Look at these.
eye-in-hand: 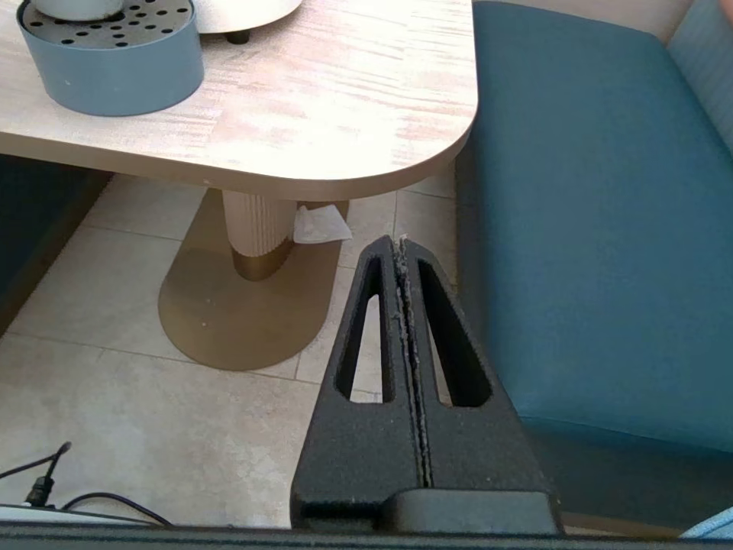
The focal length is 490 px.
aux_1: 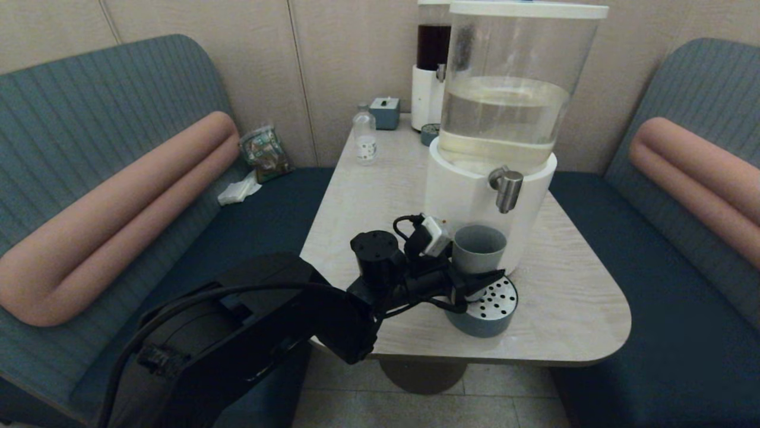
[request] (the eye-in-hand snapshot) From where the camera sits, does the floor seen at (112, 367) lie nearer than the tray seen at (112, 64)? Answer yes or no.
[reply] No.
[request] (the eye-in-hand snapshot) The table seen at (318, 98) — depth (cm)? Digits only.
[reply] 38.7
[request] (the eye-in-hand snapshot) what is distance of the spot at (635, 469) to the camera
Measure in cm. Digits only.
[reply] 63.3
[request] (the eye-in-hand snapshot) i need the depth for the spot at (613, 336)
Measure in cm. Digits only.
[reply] 62.7
